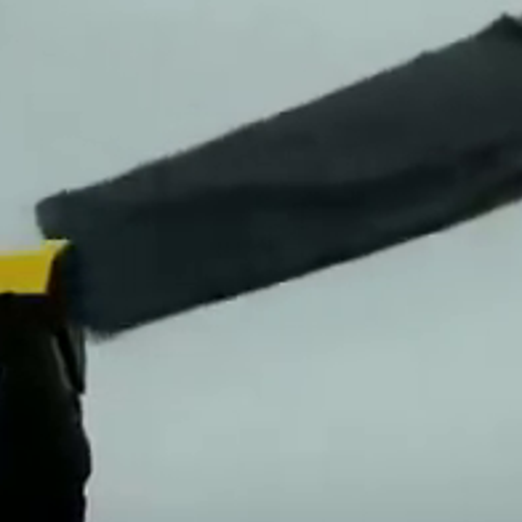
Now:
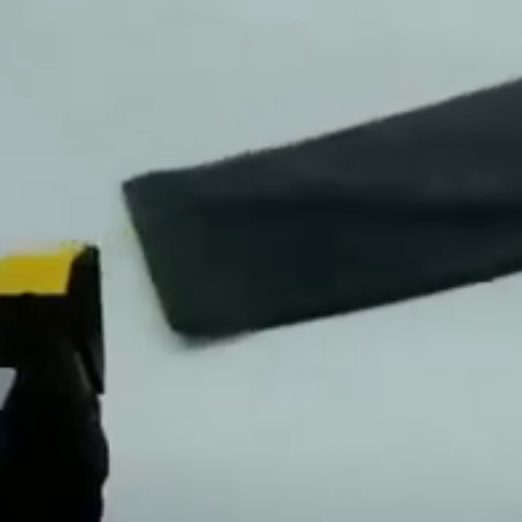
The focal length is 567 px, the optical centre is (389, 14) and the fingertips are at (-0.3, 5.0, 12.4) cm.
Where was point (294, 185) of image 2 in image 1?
[187, 188]
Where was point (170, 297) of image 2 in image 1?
[93, 298]
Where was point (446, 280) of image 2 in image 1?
[327, 259]
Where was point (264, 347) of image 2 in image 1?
[177, 332]
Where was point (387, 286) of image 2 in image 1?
[277, 268]
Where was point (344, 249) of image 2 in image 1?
[237, 239]
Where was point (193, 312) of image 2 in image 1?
[116, 309]
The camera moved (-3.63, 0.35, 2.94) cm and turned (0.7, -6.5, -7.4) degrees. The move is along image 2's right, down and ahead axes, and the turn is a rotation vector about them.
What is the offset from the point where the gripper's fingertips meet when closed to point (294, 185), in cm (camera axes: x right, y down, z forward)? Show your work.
In image 1: (187, 188)
Lens distortion: too large to triangulate
Estimated depth ~ 23.4 cm
Right of the camera ~ -4.1 cm
Down from the camera ~ 7.3 cm
Offset = (right, down, depth) - fingertips = (-4.1, 7.3, 23.4) - (-0.3, 5.0, 12.4) = (-3.8, 2.3, 11.0) cm
Between the fingers? no
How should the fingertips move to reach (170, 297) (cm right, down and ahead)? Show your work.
In image 1: (93, 298)
Lens distortion: too large to triangulate
Estimated depth ~ 17.4 cm
Right of the camera ~ -7.9 cm
Down from the camera ~ 10.2 cm
Offset = (right, down, depth) - fingertips = (-7.9, 10.2, 17.4) - (-0.3, 5.0, 12.4) = (-7.6, 5.2, 5.0) cm
Between the fingers? no
